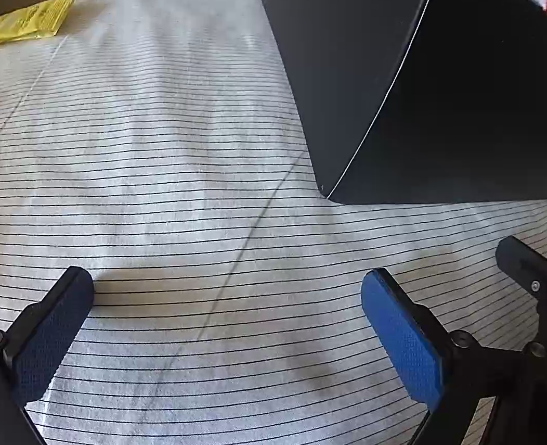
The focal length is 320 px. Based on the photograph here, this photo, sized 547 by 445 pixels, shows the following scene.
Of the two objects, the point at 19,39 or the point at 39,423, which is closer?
the point at 39,423

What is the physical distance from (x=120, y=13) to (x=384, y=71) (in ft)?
0.80

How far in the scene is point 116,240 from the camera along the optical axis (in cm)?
11.8

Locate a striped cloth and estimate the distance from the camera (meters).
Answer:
[176,165], 0.143 meters

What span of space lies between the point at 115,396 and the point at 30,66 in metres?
0.22

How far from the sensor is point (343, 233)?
0.14 m

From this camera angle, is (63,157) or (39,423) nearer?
(39,423)

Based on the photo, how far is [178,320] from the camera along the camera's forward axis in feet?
0.36

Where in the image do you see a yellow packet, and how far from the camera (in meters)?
(4, 27), 0.163 meters

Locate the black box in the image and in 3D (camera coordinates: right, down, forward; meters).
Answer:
[411,61], at (0.043, -0.046, 0.082)

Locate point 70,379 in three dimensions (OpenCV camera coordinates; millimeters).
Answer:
(-67, 58, 86)

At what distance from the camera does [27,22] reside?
16.7cm

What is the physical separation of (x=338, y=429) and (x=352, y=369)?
2.4 centimetres

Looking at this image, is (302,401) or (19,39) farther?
(19,39)

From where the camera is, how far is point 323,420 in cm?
10.1

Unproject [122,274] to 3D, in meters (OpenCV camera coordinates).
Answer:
(-0.056, 0.021, 0.112)

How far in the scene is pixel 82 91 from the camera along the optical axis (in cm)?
15.6

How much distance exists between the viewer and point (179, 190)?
136 mm

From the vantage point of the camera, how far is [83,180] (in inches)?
5.03

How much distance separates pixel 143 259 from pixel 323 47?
0.406ft
